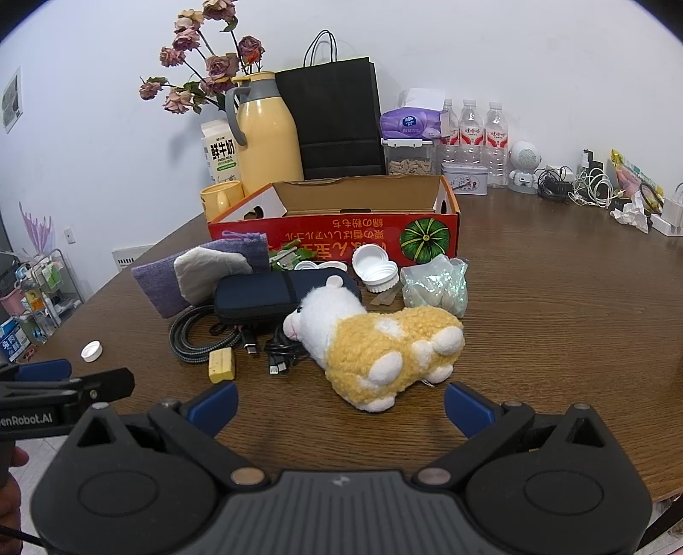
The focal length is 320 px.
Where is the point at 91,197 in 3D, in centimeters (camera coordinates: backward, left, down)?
(-102.0, 111.5, -49.3)

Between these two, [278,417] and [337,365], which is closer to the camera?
[337,365]

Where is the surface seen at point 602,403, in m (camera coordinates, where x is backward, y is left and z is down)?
(-0.181, -0.206, 0.076)

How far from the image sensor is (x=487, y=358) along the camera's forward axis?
0.803 ft

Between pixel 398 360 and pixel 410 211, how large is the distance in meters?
0.435

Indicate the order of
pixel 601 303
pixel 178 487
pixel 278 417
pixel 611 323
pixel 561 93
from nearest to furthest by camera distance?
pixel 178 487
pixel 278 417
pixel 611 323
pixel 601 303
pixel 561 93

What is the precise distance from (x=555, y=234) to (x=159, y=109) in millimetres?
1171

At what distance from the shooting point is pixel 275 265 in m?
0.356

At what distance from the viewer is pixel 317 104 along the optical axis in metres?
0.629

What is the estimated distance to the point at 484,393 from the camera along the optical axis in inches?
8.50

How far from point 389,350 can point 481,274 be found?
0.742 feet

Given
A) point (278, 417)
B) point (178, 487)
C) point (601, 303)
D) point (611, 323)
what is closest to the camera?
point (178, 487)

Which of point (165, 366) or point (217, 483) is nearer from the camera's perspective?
point (217, 483)

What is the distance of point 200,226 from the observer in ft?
2.141

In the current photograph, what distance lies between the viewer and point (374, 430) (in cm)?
20.4

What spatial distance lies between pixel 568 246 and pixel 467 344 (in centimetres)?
31.6

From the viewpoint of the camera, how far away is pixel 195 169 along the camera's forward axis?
2.920ft

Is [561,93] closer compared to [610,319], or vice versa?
[610,319]

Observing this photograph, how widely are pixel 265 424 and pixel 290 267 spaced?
199 millimetres

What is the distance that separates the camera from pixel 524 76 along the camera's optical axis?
54.2cm

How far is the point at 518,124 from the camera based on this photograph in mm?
625

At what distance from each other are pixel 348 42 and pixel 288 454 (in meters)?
0.874

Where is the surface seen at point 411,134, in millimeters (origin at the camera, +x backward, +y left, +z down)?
(-597, -148, -371)
